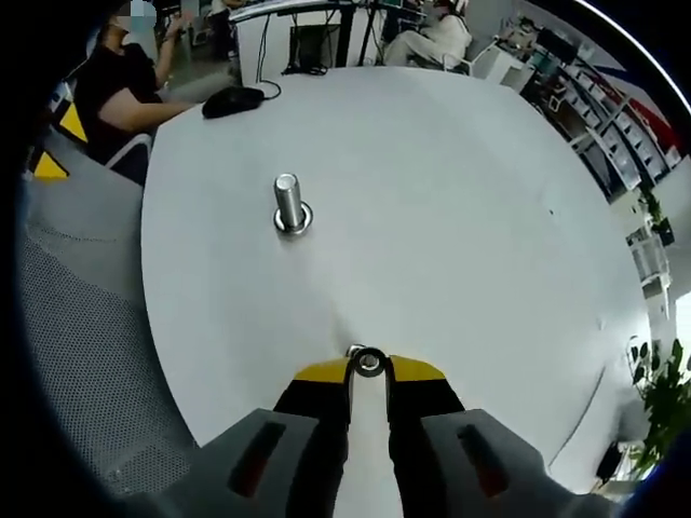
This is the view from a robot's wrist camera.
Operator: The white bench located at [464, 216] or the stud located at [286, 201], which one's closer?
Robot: the stud
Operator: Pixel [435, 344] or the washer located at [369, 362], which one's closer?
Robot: the washer located at [369, 362]
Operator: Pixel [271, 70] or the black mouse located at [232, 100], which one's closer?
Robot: the black mouse located at [232, 100]
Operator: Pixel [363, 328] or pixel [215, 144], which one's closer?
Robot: pixel [363, 328]
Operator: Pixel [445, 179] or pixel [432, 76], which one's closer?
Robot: pixel [445, 179]
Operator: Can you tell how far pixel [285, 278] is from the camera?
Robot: 7.7 in
